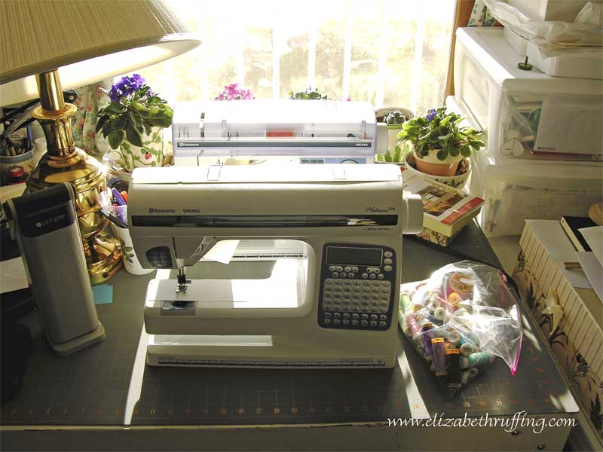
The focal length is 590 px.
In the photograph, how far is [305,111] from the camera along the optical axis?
4.15ft

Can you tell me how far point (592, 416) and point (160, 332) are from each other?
29.1 inches

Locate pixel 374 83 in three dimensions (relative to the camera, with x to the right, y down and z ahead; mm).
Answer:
(232, -448, 1857)

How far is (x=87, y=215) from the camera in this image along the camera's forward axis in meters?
1.14

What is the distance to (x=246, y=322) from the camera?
0.96m

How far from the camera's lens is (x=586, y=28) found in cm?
122

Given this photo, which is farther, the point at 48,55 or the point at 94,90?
the point at 94,90

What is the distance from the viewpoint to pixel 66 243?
924 millimetres

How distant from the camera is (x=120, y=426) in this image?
888 mm

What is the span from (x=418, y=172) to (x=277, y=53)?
66cm

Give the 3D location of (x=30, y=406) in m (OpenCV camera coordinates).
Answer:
(-0.42, 0.28, 0.91)

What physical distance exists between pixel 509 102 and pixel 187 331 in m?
0.84

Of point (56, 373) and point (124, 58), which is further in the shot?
point (124, 58)

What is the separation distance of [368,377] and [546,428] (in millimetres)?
287

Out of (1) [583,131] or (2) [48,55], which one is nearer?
(2) [48,55]

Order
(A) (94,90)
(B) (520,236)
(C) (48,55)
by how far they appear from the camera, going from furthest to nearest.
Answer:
(A) (94,90) → (B) (520,236) → (C) (48,55)

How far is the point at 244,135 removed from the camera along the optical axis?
1228mm

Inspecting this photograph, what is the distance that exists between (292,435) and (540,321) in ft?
1.82

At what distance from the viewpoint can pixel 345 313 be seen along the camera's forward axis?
0.96 metres

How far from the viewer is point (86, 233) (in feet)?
3.78

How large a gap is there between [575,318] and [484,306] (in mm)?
158

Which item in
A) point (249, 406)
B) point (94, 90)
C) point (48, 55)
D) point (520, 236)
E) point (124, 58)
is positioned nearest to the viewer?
point (48, 55)

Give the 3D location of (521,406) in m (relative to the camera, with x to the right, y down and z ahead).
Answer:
(0.34, 0.28, 0.92)
